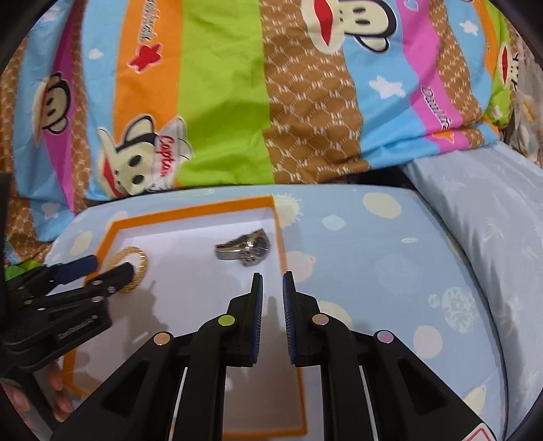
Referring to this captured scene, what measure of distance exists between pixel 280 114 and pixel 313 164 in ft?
0.306

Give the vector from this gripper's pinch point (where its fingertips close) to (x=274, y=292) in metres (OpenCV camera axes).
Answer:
(0.000, 0.017, 0.039)

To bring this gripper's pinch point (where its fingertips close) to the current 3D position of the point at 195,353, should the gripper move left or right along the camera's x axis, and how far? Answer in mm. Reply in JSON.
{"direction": "left", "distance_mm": 26}

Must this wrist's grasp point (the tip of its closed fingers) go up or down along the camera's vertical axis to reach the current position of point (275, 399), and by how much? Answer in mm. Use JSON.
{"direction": "down", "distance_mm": 79}

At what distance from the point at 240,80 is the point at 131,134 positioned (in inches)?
8.16

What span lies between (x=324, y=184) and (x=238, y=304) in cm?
25.1

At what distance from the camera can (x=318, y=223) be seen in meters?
0.224

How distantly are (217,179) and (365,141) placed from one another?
227 mm

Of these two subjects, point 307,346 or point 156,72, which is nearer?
point 307,346

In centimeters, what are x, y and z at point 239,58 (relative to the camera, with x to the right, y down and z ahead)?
(-5.4, -27.2, 25.2)

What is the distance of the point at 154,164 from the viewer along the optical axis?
1.034ft

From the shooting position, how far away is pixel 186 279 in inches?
7.20

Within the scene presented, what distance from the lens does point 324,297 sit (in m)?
0.163

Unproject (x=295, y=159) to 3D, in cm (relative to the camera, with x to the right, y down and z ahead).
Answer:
(3.4, -10.2, 30.0)

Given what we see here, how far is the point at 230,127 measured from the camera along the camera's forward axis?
0.294 metres

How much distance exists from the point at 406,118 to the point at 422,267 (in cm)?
25.3

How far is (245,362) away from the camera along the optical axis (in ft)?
0.208

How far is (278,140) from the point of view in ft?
0.949

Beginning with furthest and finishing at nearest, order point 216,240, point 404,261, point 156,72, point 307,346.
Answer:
point 156,72
point 216,240
point 404,261
point 307,346

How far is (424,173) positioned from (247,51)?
0.326m

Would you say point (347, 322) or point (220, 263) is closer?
point (347, 322)

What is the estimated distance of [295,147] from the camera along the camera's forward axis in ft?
0.966

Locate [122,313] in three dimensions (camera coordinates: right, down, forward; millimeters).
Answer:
(-149, 84, 155)

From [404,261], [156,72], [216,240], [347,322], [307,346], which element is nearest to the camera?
[307,346]

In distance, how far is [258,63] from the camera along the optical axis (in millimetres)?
257

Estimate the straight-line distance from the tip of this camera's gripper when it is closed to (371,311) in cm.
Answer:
8.6

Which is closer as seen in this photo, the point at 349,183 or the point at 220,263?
the point at 220,263
